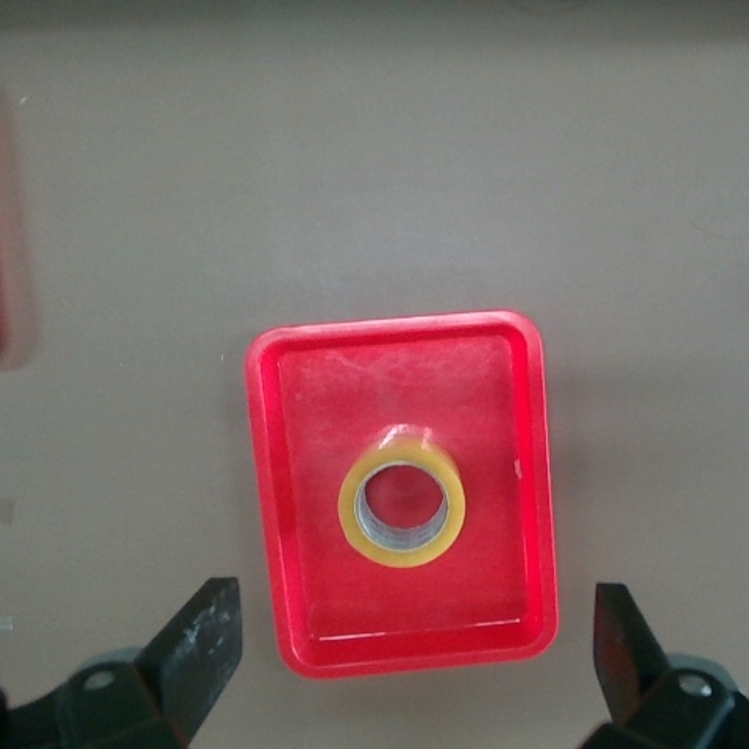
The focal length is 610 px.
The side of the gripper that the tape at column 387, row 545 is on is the left.
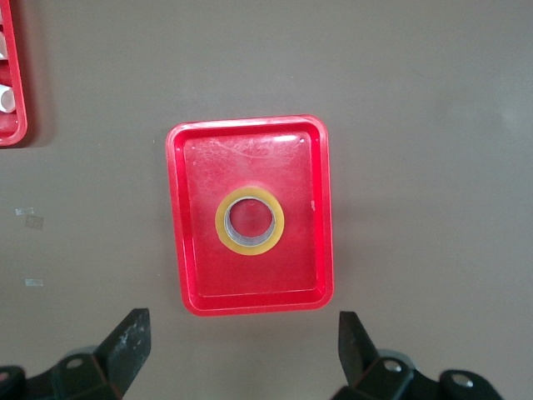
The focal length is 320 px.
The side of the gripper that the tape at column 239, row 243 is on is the left.
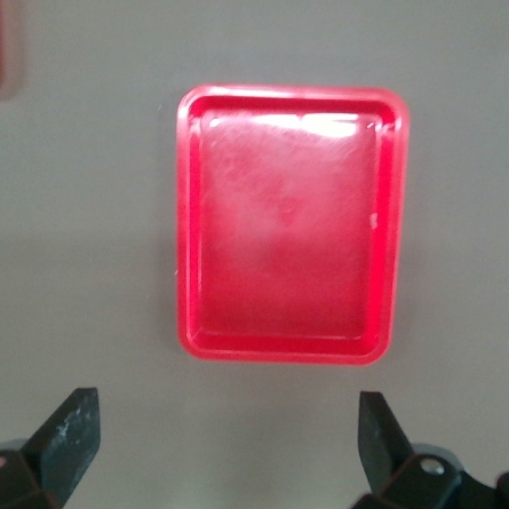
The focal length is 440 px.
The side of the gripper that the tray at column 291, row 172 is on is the right.
